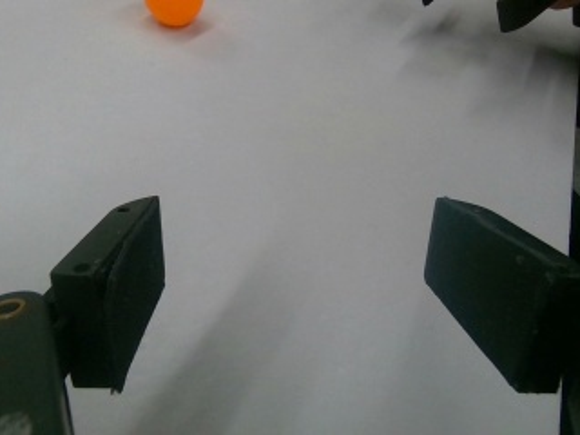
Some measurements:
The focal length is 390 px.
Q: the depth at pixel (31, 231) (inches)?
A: Approx. 6.0 in.
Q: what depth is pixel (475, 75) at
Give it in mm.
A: Approx. 302 mm.
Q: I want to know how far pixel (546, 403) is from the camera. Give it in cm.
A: Approx. 15.6 cm.
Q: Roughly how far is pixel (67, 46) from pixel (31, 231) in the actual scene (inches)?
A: Approx. 5.4 in.
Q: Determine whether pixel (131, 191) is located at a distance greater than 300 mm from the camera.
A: No.
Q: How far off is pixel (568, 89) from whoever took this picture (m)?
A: Approx. 0.313 m.
